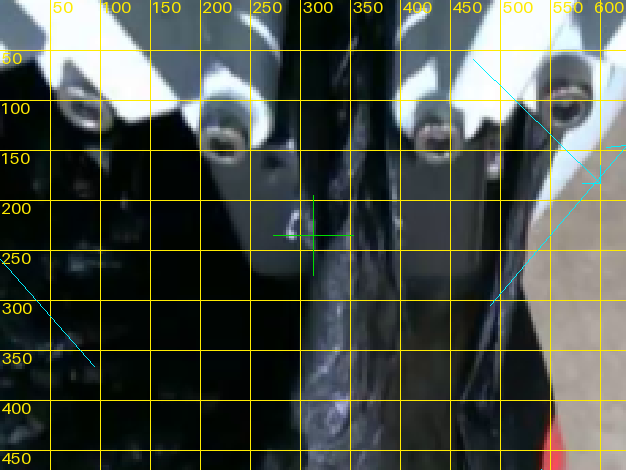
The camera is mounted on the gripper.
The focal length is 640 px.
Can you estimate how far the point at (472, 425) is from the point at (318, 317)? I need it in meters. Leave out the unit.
0.060
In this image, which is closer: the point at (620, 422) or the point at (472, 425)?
point at (472, 425)
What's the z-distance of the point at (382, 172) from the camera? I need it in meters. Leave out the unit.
0.105
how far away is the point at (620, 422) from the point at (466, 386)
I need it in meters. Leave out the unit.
0.495
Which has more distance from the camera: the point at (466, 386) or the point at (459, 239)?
point at (466, 386)
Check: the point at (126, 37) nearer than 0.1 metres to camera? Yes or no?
yes
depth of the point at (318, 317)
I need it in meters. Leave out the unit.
0.107
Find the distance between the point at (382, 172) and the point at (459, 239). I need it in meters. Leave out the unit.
0.015
